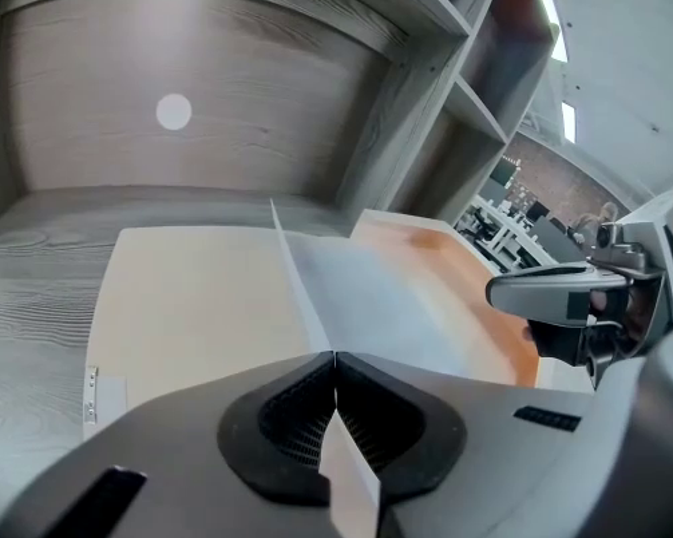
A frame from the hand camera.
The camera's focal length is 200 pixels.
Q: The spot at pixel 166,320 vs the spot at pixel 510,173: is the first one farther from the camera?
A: no
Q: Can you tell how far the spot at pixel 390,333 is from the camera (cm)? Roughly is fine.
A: Approximately 21 cm.
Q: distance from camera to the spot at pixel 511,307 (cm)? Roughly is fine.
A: Its depth is about 13 cm.
